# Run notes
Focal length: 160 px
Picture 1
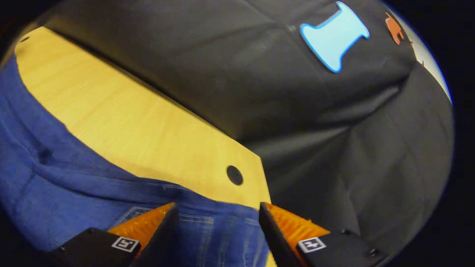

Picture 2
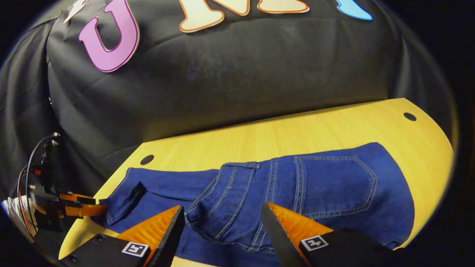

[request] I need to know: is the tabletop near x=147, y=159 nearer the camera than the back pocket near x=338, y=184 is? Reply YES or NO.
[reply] NO
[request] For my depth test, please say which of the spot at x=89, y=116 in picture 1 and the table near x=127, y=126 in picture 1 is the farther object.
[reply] table near x=127, y=126 in picture 1
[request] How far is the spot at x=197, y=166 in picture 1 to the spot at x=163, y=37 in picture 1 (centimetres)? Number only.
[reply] 30.7
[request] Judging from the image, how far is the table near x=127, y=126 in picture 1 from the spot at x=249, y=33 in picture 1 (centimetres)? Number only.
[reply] 30.0
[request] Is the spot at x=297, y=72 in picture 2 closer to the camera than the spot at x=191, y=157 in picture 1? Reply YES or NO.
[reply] NO
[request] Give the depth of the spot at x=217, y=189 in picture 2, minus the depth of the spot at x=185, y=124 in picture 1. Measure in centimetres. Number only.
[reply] -10.4
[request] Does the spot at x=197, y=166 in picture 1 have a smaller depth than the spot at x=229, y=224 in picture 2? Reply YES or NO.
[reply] NO
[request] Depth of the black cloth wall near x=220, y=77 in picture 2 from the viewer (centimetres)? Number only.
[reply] 40.1
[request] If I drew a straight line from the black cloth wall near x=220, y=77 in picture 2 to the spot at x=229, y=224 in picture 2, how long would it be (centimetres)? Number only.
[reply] 38.7
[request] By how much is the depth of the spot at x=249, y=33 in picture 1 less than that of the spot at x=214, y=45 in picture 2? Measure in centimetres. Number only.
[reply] 8.5
